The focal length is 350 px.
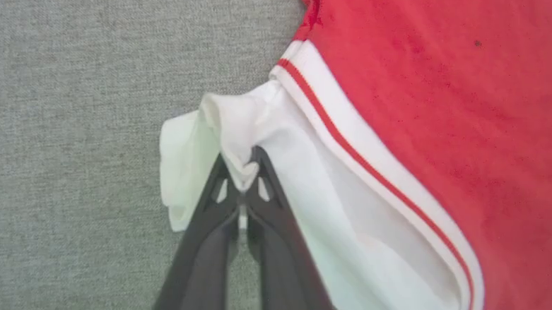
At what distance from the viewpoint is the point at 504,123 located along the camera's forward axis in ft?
0.527

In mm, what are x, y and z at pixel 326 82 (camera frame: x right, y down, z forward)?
(20, -30, 142)

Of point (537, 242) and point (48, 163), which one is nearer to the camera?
point (48, 163)

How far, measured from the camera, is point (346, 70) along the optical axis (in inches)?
5.68

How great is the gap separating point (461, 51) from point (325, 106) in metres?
0.069

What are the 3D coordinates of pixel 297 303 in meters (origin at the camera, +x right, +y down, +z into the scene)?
(0.004, 0.026, 0.063)

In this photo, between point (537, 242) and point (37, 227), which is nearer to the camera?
point (37, 227)

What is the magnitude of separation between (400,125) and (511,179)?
0.052 metres

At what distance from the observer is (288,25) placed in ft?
0.493

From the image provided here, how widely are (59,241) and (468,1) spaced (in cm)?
20.8

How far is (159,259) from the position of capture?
13.6cm

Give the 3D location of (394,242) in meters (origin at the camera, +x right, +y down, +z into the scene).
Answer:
(0.044, 0.033, 0.138)

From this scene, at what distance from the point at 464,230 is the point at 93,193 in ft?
0.485

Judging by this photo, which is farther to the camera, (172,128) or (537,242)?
(537,242)

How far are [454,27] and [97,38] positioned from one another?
157mm

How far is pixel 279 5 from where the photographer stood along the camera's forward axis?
15.0 cm

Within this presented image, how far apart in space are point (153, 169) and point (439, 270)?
0.381 ft

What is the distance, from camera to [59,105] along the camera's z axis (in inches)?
5.14

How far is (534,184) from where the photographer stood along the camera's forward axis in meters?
0.157

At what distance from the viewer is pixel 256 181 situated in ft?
0.291

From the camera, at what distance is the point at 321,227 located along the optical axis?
0.398ft
